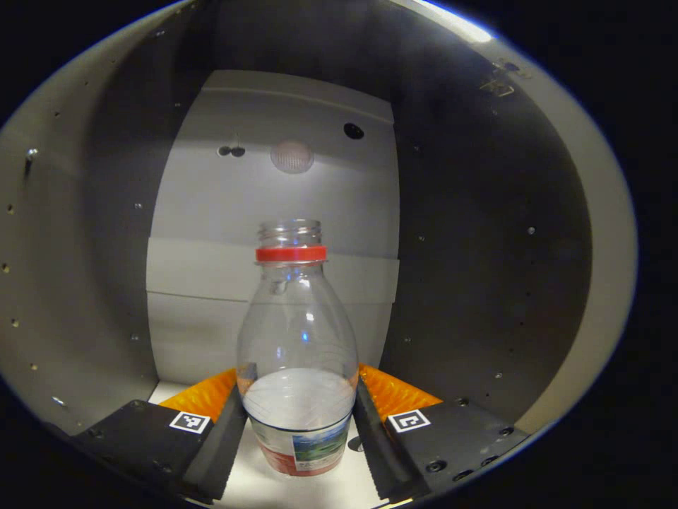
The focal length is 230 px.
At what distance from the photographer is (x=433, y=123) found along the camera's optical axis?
27.1 centimetres

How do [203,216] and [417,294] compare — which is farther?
[417,294]

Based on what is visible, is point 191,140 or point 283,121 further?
point 283,121

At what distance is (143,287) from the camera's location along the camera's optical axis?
0.19 meters

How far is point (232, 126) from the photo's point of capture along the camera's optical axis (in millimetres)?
254

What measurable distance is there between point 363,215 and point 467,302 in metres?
0.20

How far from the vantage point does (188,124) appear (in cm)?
22.8

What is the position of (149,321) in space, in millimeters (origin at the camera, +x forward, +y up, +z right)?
(205, -101, -242)

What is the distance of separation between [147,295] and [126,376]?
0.416 feet

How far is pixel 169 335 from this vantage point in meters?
0.21

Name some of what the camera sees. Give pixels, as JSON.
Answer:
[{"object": "grey cabinet", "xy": [58, 283]}, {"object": "clear plastic bottle", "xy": [296, 353]}]

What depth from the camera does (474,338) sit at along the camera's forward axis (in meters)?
0.20

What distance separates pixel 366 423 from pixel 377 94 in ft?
1.78

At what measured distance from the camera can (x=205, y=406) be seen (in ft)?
0.23

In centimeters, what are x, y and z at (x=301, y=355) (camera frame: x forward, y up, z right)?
(8.1, -4.6, -1.3)

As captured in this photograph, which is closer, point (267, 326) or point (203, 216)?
point (267, 326)

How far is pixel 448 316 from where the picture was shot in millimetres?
241

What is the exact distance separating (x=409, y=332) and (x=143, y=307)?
36.2cm
